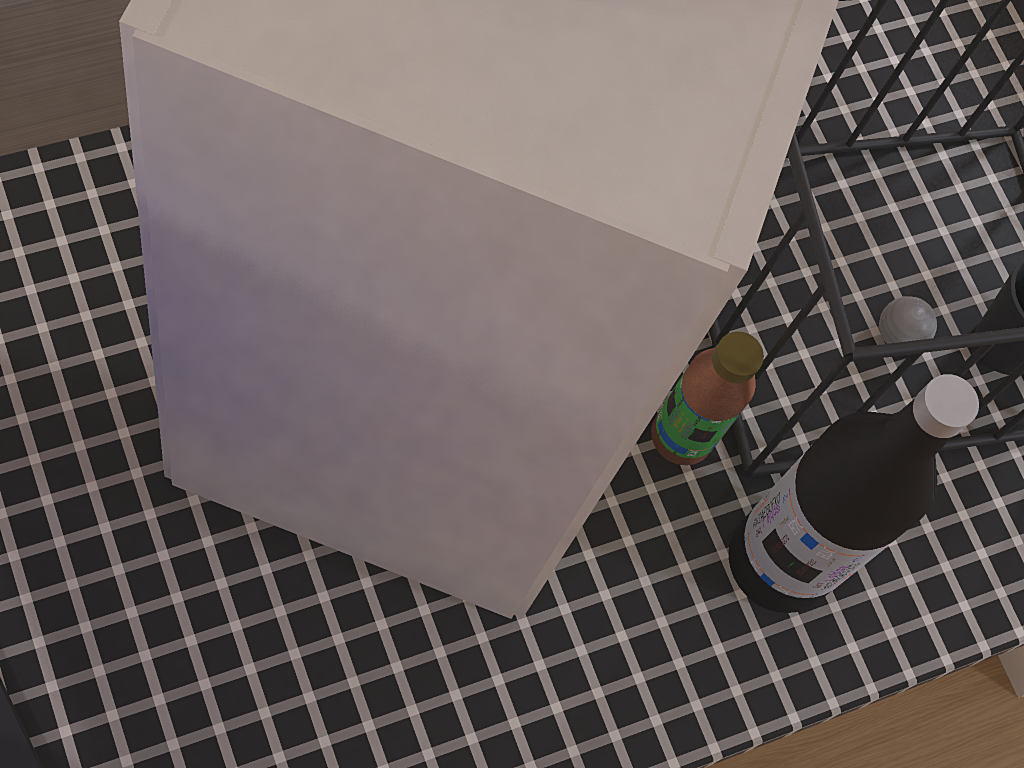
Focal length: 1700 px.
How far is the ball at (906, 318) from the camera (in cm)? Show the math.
Actual span: about 3.9 cm
Edge pixels: (879, 322), (934, 315)
Span in the image = sqrt((934 - 879)^2 + (322 - 315)^2) = 55 px
Distance = focal length * actual span / span in the image = 1700 * 3.9 / 55 = 120.5 cm
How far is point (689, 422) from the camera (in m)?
1.127
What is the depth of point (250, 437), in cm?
99.4
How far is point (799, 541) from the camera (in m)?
1.051
